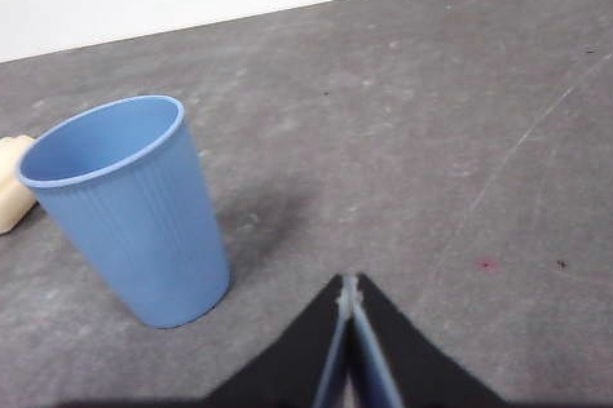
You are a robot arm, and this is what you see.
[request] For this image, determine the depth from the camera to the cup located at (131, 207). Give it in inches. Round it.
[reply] 10 in or so.
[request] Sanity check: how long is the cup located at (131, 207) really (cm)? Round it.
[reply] I'd say 12 cm.
